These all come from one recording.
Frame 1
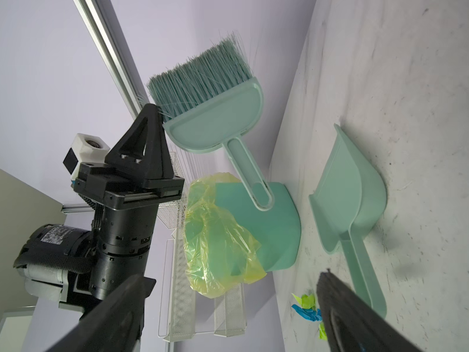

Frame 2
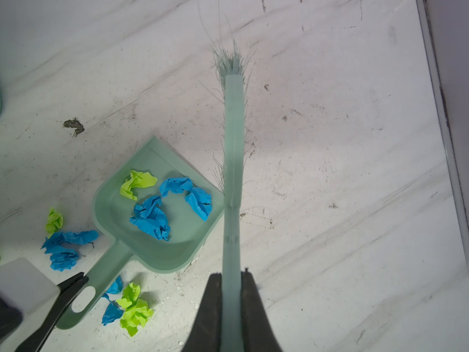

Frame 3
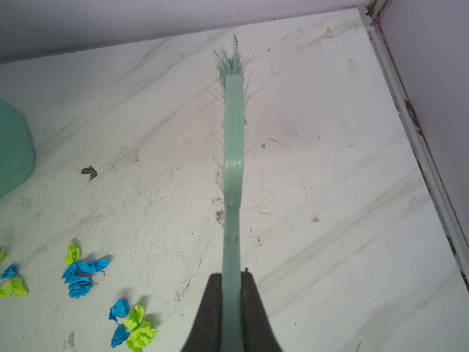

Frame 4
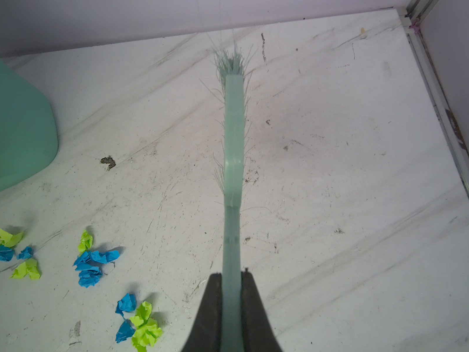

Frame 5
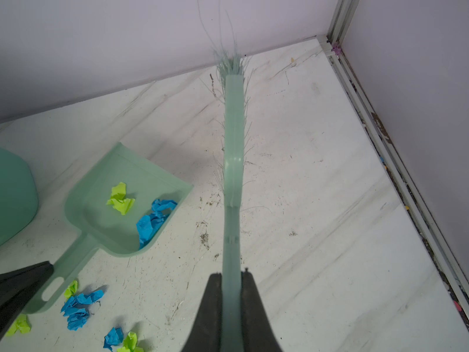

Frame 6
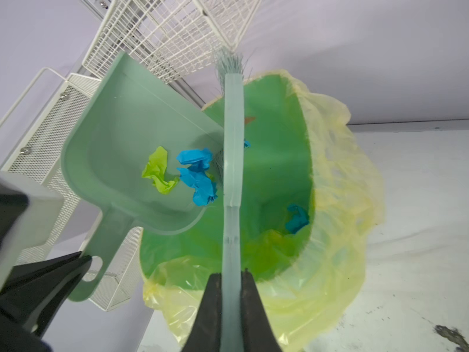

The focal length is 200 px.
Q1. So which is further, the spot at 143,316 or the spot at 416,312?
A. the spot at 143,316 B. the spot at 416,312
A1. A. the spot at 143,316

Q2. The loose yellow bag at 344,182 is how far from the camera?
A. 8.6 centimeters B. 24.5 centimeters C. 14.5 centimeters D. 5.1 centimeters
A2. C. 14.5 centimeters

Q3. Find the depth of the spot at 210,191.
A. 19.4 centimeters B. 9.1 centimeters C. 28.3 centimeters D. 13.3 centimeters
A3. A. 19.4 centimeters

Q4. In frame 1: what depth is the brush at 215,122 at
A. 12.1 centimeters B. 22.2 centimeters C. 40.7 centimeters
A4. B. 22.2 centimeters

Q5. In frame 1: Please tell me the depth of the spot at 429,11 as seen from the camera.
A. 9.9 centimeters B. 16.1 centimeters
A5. B. 16.1 centimeters

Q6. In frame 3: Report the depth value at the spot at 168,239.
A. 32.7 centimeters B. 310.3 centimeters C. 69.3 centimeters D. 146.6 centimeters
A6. A. 32.7 centimeters

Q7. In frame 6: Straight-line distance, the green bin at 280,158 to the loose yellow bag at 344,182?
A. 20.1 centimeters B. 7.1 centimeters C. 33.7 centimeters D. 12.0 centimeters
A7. A. 20.1 centimeters

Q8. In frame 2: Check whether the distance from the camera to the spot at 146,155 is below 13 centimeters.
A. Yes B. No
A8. B. No

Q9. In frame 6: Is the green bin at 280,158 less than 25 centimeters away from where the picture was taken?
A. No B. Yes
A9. A. No

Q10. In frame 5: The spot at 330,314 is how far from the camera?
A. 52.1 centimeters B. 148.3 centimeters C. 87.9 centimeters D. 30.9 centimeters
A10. D. 30.9 centimeters

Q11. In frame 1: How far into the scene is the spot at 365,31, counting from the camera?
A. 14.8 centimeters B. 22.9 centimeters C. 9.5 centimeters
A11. B. 22.9 centimeters

